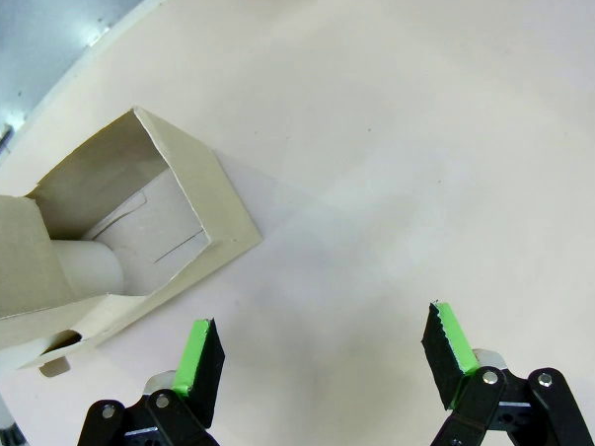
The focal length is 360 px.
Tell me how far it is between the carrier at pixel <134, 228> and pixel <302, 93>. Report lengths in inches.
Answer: Roughly 6.5 in
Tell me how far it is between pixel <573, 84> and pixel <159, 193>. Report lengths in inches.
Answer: Roughly 13.7 in
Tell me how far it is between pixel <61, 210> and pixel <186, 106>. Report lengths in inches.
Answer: Roughly 4.9 in
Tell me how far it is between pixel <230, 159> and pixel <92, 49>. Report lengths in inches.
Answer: Roughly 60.0 in
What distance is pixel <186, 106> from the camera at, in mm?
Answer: Roughly 264 mm
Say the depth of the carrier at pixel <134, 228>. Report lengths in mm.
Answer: Roughly 263 mm
